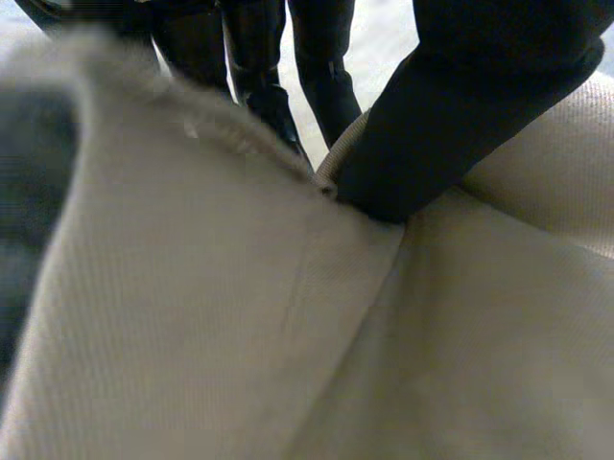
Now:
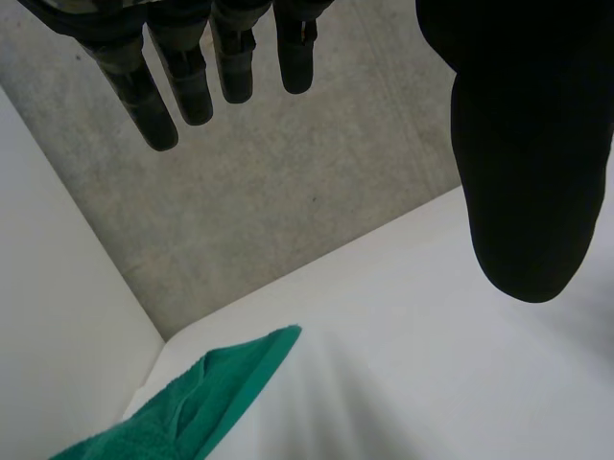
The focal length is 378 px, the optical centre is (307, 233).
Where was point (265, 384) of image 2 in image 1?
out of view
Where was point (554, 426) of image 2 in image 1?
out of view
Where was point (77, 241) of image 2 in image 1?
out of view
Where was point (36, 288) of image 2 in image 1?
out of view
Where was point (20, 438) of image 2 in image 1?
out of view
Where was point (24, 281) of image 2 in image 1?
out of view
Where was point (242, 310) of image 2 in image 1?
out of view
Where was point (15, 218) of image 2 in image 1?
out of view
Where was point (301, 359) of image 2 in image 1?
out of view
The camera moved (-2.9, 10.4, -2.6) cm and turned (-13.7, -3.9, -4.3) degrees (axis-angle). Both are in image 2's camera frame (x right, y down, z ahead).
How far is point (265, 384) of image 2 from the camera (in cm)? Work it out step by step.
In image 1: out of view, so can't triangulate
Depth by eye ≈ 37.1 cm
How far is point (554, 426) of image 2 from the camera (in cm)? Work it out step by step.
In image 1: out of view, so can't triangulate
Depth by eye ≈ 20.5 cm
